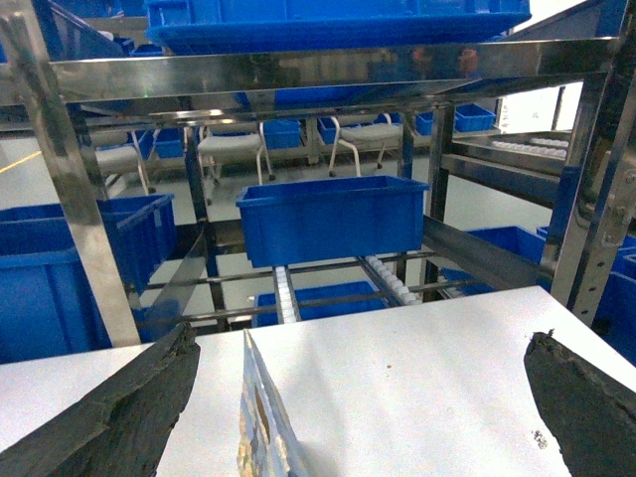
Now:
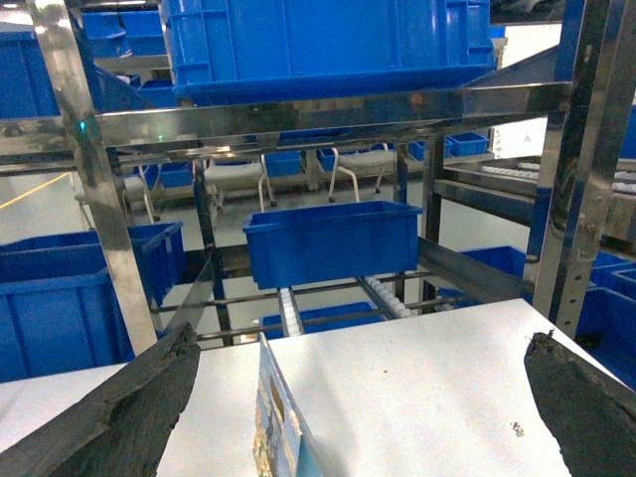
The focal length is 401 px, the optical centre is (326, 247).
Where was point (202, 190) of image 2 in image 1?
[193, 160]
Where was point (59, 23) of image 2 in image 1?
out of view
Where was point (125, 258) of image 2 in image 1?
[95, 235]
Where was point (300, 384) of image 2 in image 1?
[293, 378]
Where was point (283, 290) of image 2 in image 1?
[279, 269]
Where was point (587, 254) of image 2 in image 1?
[614, 239]
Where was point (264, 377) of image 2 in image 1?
[249, 382]
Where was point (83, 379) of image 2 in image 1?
[51, 367]
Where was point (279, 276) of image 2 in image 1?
[275, 254]
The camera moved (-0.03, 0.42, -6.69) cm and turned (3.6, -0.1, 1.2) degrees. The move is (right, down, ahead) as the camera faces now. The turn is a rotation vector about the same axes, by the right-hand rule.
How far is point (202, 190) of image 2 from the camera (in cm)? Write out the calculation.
Same point in image 1: (193, 160)
Lens distortion: small
With the camera's turn undone = (193, 160) rotated by (-3.6, 0.1, -1.2) degrees = (194, 189)
Parallax in x = 194 - 202 = -8 px, too small to triangulate
Estimated depth ≈ 121.6 cm
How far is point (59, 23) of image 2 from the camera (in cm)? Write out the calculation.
Same point in image 1: out of view, so can't triangulate
Estimated depth ≈ 41.9 cm
